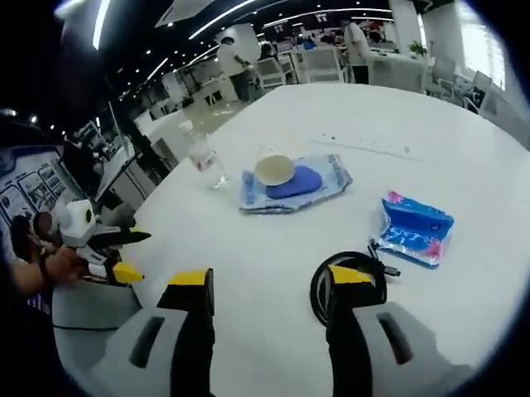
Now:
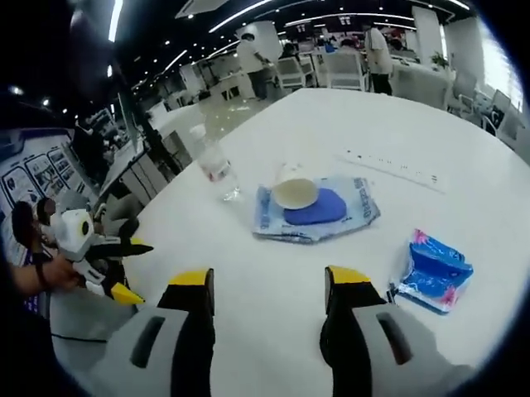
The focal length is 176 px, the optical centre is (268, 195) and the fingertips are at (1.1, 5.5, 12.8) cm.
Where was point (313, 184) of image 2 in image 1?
[289, 160]
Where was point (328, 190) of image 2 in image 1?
[304, 167]
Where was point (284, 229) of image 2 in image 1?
[267, 203]
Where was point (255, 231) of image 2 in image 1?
[242, 207]
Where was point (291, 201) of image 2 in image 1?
[272, 179]
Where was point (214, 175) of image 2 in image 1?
[202, 164]
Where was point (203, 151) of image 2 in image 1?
[192, 144]
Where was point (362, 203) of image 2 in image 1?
[335, 173]
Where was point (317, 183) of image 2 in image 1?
[294, 162]
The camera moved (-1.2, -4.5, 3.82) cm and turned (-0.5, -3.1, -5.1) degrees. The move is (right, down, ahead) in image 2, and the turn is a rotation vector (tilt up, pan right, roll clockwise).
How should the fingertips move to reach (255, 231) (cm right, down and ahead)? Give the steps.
Match in image 1: (242, 207)
Lens distortion: small
Without the rotation = (242, 207) rotated by (0.5, 3.1, 5.1) degrees = (251, 203)
Disparity in y = 203 - 231 = -28 px
Pixels from centre = 203 - 195 = 8 px
Depth = (focal length · move down - pixels from centre · move ahead) / disparity = (176 · (-4.5) - 8 · 3.82) / (-28) = (-792 - 30.56) / (-28) = -822.56 / (-28) = 29.4 cm
Right of the camera ≈ -2.2 cm
Down from the camera ≈ 6.2 cm
Offset = (right, down, depth) - fingertips = (-2.2, 6.2, 29.4) - (1.1, 5.5, 12.8) = (-3.3, 0.7, 16.6) cm
Between the fingers? no
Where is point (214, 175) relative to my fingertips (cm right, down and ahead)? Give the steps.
Match in image 1: (202, 164)
Lens distortion: too large to triangulate
Depth by eye ≈ 33.2 cm
Right of the camera ≈ -10.5 cm
Down from the camera ≈ -3.9 cm
Offset = (right, down, depth) - fingertips = (-10.5, -3.9, 33.2) - (1.1, 5.5, 12.8) = (-11.6, -9.4, 20.4) cm
Between the fingers? no
